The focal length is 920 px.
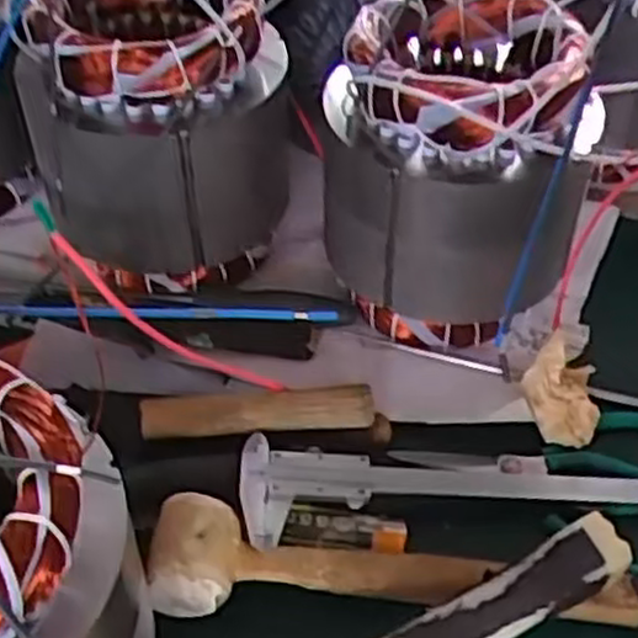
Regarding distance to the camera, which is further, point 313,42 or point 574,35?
point 313,42

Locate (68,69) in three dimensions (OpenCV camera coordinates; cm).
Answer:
(-13.2, -13.1, 50.3)

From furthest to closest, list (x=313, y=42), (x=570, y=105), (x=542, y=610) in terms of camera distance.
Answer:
(x=313, y=42), (x=570, y=105), (x=542, y=610)

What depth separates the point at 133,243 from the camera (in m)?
0.583

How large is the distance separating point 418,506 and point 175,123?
0.824ft

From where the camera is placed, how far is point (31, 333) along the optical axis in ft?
1.909

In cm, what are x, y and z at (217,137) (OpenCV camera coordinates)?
(-5.8, -10.4, 53.9)

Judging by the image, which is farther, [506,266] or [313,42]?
[313,42]

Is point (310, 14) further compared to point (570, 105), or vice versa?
point (310, 14)

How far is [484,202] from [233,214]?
17.8 cm

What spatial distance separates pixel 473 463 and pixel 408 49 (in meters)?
0.245

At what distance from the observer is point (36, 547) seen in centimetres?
30.0

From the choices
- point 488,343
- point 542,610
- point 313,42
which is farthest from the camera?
point 313,42

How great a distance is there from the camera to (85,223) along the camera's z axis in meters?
0.570

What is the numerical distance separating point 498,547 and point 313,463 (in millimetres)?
112

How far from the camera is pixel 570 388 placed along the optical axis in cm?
52.0

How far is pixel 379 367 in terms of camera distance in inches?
22.40

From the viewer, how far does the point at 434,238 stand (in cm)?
50.6

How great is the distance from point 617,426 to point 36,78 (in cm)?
38.8

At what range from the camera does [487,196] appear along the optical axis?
48.3 centimetres

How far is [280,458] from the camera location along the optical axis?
1.616ft

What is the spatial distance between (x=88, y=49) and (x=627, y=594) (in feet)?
1.284

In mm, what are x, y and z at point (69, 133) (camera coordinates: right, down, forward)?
(-135, -100, 514)
